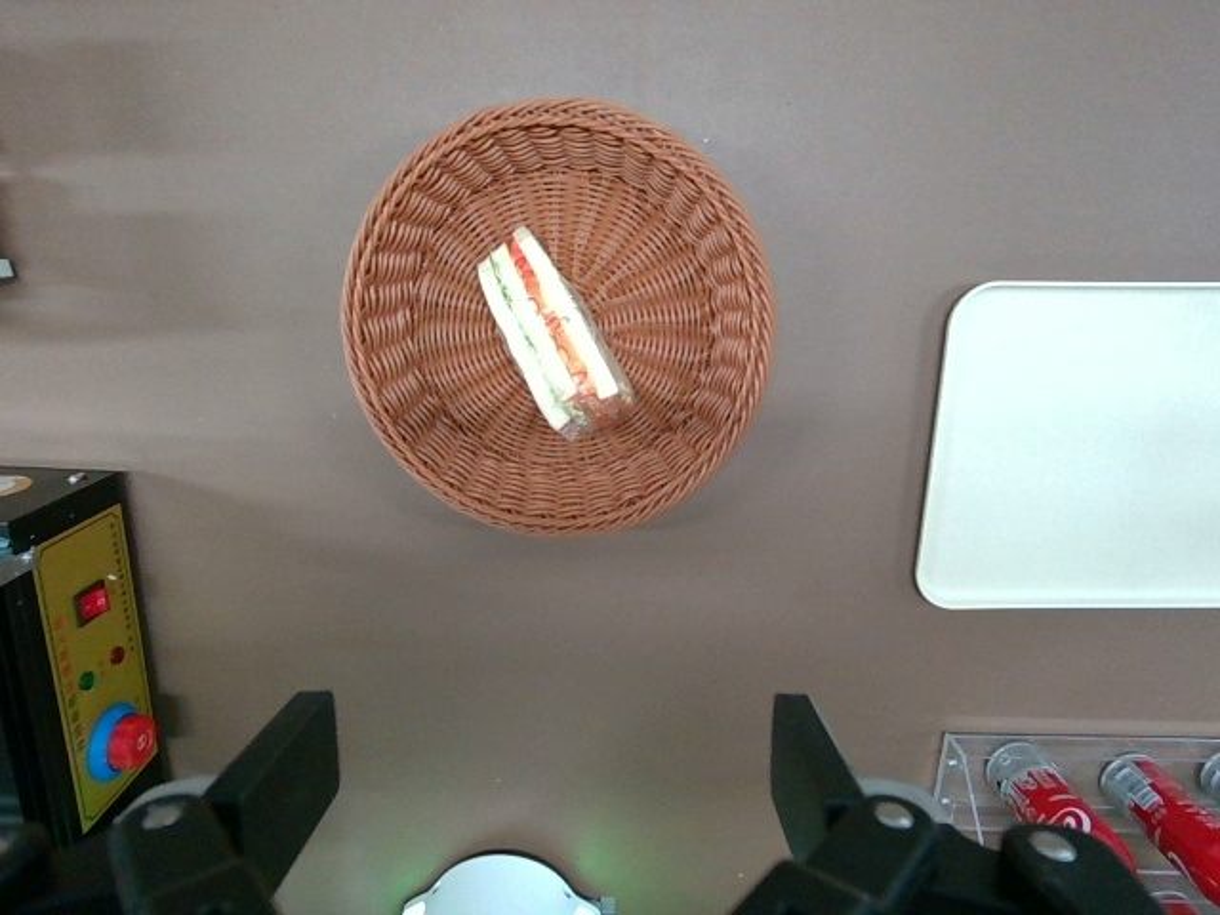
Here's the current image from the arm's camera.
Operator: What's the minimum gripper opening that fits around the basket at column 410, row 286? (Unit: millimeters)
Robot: That'd be about 292 mm.
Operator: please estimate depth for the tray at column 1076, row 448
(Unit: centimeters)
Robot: It's roughly 58.4 cm from the lens.
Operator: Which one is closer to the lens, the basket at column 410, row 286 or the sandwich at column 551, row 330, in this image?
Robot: The sandwich, I think.
